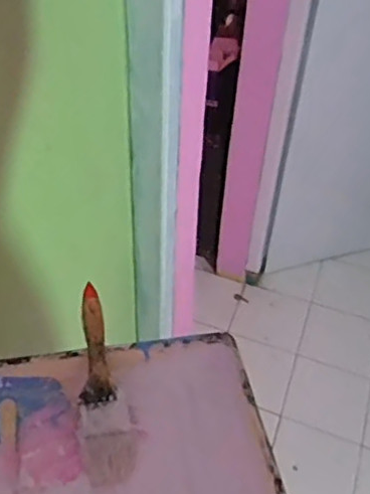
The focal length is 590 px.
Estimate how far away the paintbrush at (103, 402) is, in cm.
56.5
